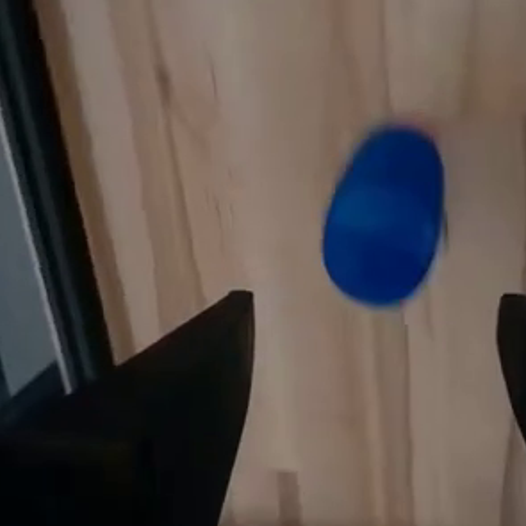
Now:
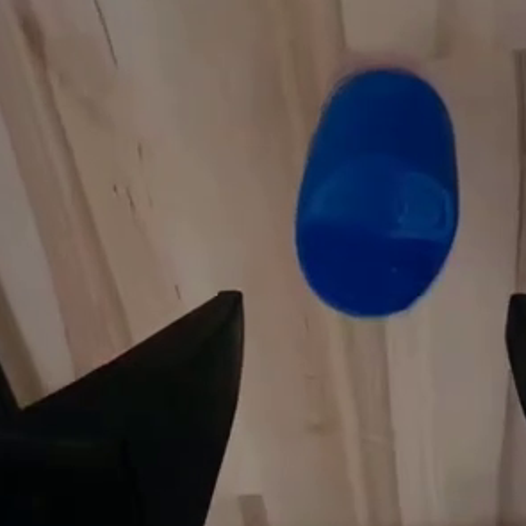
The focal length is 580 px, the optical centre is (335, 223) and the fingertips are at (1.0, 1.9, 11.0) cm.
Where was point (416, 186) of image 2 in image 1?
[415, 208]
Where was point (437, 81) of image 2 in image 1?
[455, 136]
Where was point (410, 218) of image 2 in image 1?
[409, 230]
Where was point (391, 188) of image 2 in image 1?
[398, 209]
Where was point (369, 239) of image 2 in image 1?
[377, 242]
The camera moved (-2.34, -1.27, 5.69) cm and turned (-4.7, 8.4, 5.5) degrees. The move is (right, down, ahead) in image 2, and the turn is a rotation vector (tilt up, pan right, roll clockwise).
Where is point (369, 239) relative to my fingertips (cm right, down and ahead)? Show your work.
In image 1: (377, 242)
Lens distortion: small
Without the rotation = (377, 242) rotated by (4.7, -8.4, -5.5) degrees = (291, 194)
Shift in x = 291 - 369 = -78 px
Pixels from centre = 291 - 335 = -44 px
Depth = (focal length · move right - pixels from centre · move ahead) / shift = (580 · (-2.34) - (-44) · 5.69) / (-78) = (-1357.2 - (-250.36)) / (-78) = -1106.84 / (-78) = 14.2 cm
Right of the camera = (x - centre x) · depth / focal length = (369 - 335) · 14.2 / 580 = 0.8 cm
Down from the camera = (y - centre y) · depth / focal length = (239 - 223) · 14.2 / 580 = 0.4 cm
Offset = (right, down, depth) - fingertips = (0.8, 0.4, 14.2) - (1.0, 1.9, 11.0) = (-0.2, -1.5, 3.2) cm
Between the fingers? no
